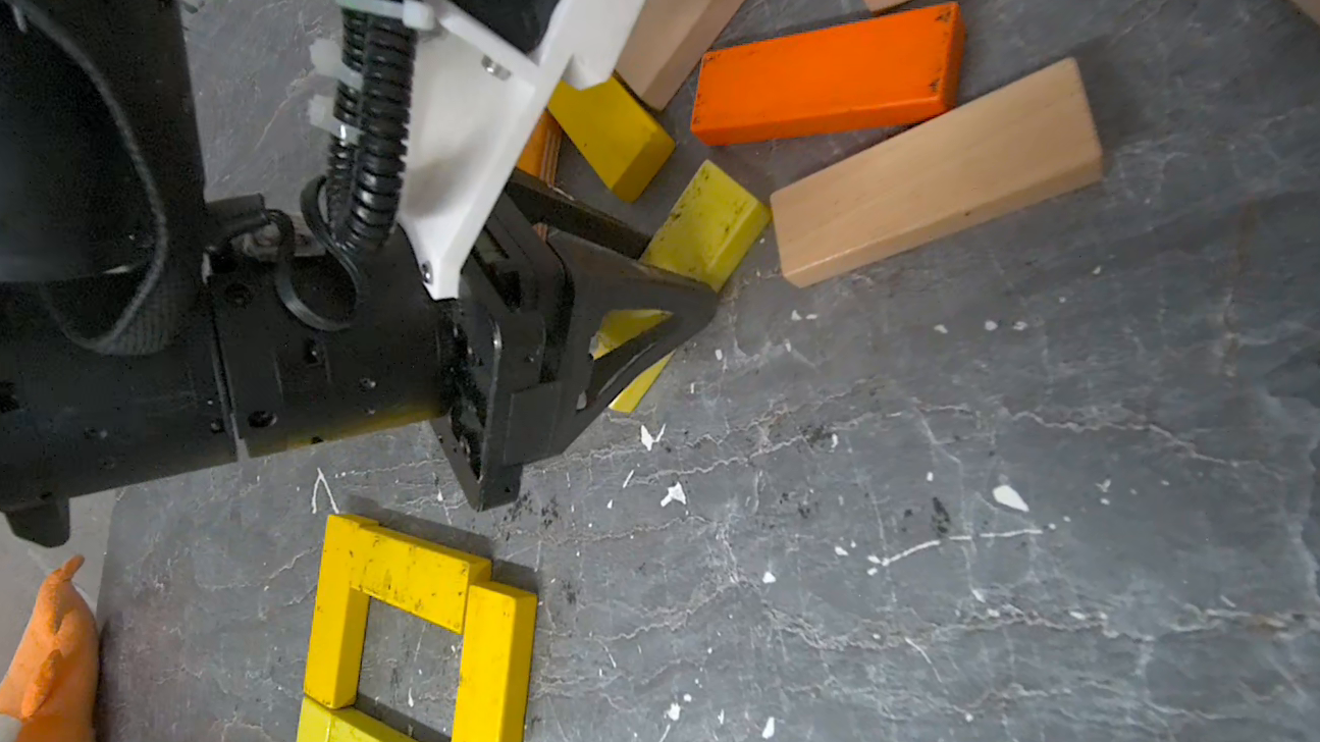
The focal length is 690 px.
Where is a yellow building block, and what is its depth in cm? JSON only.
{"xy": [602, 115], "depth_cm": 28.5}
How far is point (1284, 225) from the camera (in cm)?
16.5
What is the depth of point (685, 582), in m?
0.252
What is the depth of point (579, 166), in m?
0.310
